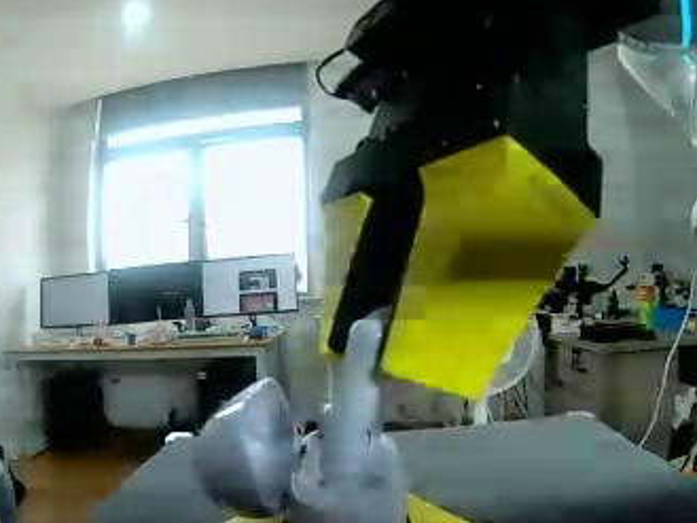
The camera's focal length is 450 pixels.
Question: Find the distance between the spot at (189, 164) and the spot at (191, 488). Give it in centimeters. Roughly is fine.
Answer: Approximately 294 centimeters.

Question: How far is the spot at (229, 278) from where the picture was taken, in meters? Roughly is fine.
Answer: Depth: 2.54 meters.

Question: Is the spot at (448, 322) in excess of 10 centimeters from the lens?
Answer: no

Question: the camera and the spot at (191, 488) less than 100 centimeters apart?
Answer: yes

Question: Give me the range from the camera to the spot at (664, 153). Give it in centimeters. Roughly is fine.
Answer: Roughly 276 centimeters from the viewpoint.

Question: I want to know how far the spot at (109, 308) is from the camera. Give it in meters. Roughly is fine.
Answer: Its depth is about 2.51 meters.

